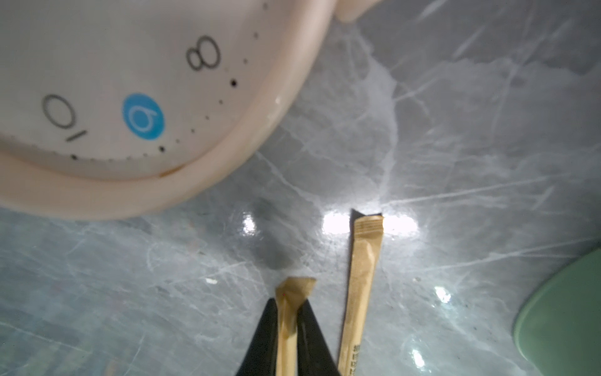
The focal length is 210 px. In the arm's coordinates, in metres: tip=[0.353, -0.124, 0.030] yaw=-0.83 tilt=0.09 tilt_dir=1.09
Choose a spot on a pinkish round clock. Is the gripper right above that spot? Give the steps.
Pinkish round clock: at (129, 98)
Where the gripper would land: (291, 279)
Offset right in the picture ≈ -0.038 m
Offset up in the picture ≈ 0.083 m
Picture right, in the arm's axes = (cos(yaw), sin(yaw)) = (cos(-0.83), sin(-0.83)) = (0.675, -0.738)
Picture up, in the arm's axes = (-sin(yaw), cos(yaw)) = (0.738, 0.675)
Move = offset right × picture right + offset up × picture up = -0.038 × (0.675, -0.738) + 0.083 × (0.738, 0.675) = (0.036, 0.084) m
Goal = tip + move = (0.353, -0.124) + (0.036, 0.084) = (0.389, -0.040) m
Length of the move = √(0.036² + 0.084²) = 0.091 m
Lined up (within 0.02 m)? 0.091 ≥ 0.02, so no
